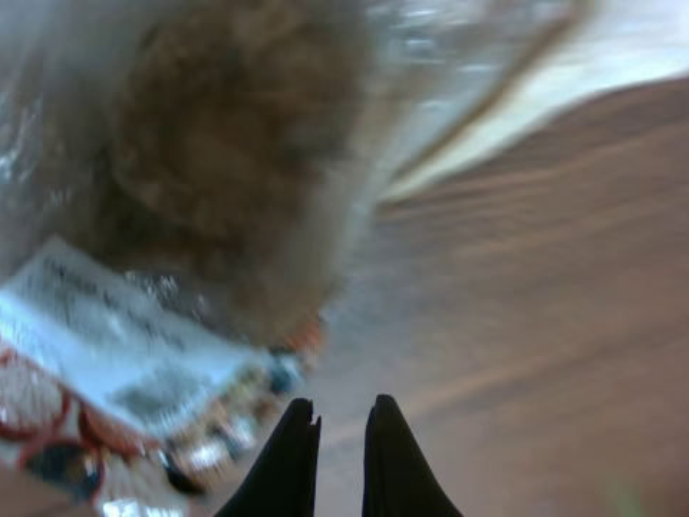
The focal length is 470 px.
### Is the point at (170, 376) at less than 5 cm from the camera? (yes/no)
No

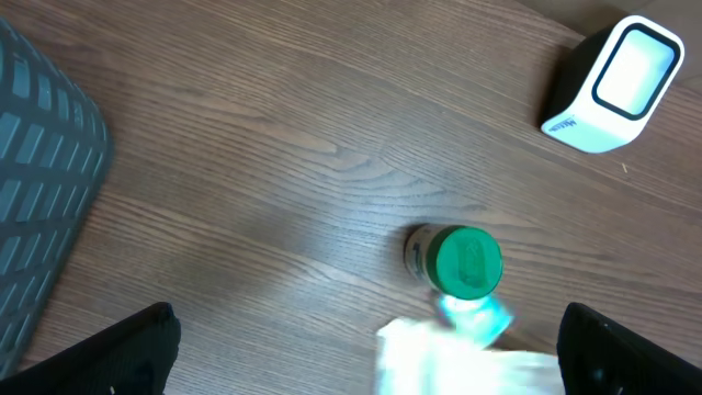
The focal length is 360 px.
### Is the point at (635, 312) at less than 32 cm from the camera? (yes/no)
No

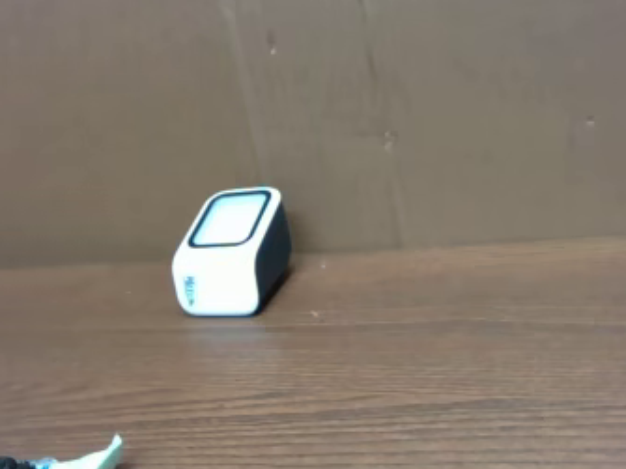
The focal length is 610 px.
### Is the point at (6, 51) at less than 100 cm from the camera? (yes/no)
Yes

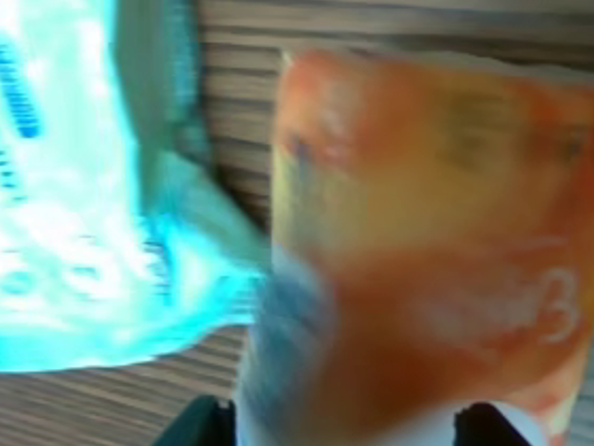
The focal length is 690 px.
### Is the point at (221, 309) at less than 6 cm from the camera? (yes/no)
No

